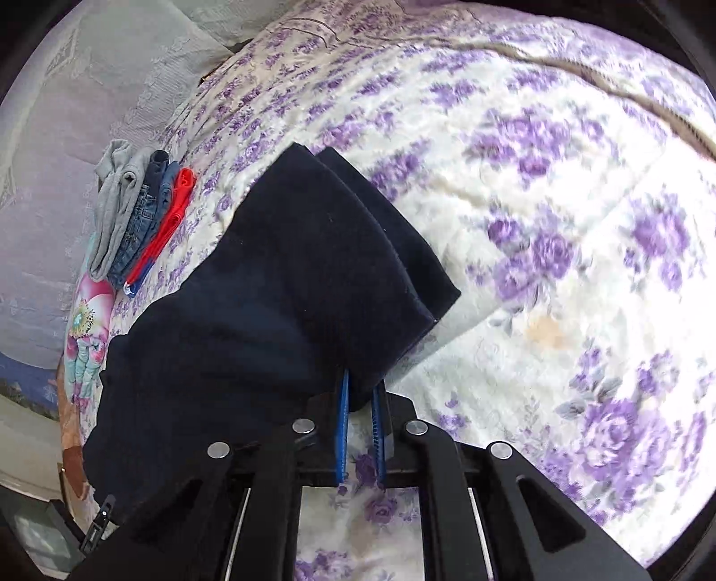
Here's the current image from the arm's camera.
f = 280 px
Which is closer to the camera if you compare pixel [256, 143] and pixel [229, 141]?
I'd say pixel [256, 143].
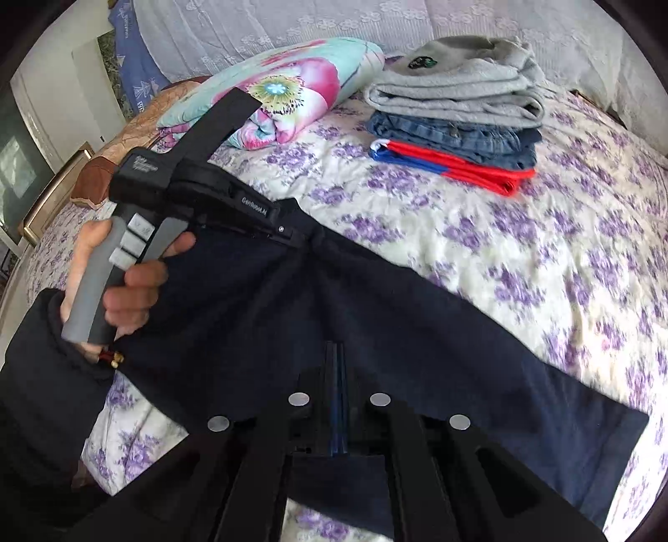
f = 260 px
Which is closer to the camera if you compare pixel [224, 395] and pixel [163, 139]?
I'd say pixel [224, 395].
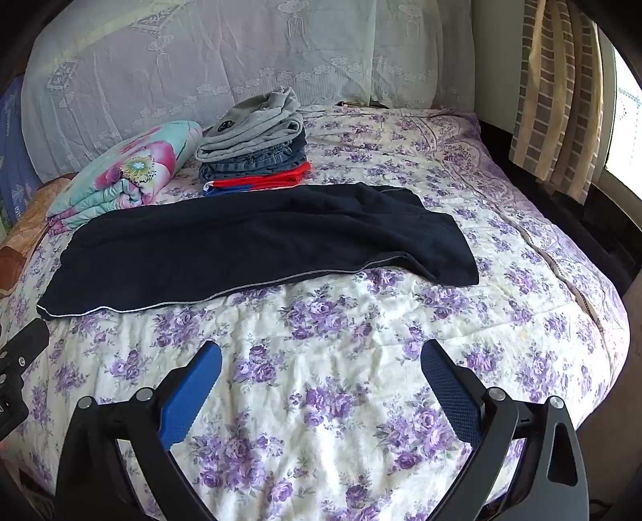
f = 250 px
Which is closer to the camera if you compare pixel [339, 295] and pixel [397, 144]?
I'd say pixel [339, 295].
